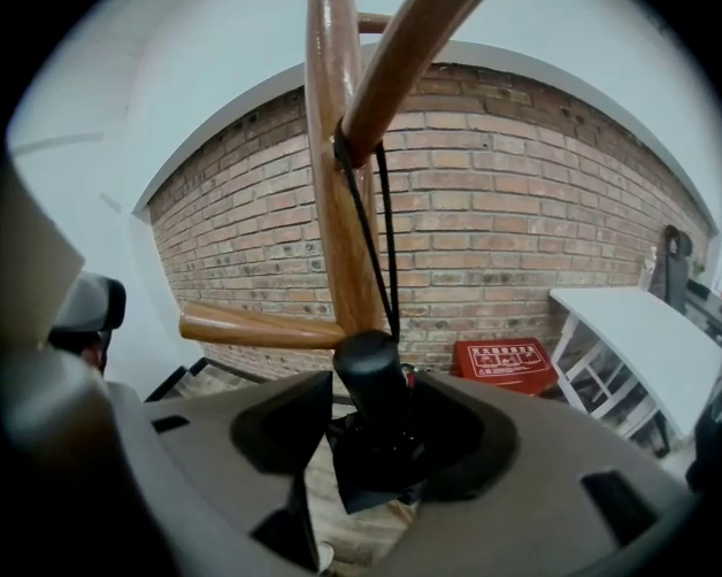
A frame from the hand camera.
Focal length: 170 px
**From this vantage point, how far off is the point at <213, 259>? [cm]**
72.2 centimetres

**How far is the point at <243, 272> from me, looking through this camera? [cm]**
70.3 centimetres

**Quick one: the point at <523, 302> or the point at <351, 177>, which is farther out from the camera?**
the point at <523, 302>

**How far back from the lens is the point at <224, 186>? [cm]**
55.4 centimetres

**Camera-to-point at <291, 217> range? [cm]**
55.0 centimetres

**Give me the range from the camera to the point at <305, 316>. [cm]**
71.3 centimetres

